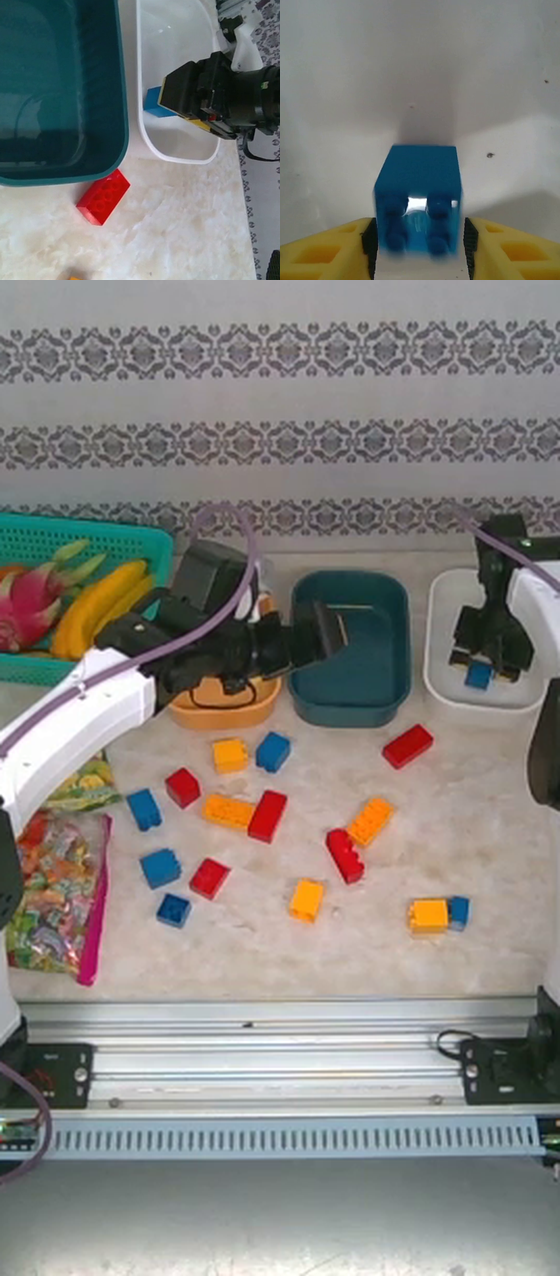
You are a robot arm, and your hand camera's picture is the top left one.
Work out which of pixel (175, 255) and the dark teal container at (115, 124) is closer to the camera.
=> Between pixel (175, 255) and the dark teal container at (115, 124), the one that comes first in depth is the dark teal container at (115, 124).
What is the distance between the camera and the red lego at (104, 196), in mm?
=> The estimated depth of the red lego at (104, 196) from the camera is 322 mm.
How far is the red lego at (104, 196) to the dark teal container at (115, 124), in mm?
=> In the real scene, the red lego at (104, 196) and the dark teal container at (115, 124) are separated by 82 mm, point to point.
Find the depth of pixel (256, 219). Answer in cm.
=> The camera sees pixel (256, 219) at a depth of 65.5 cm.
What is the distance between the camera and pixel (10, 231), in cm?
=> The distance between the lens and pixel (10, 231) is 26.6 cm.
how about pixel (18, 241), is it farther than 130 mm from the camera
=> Yes
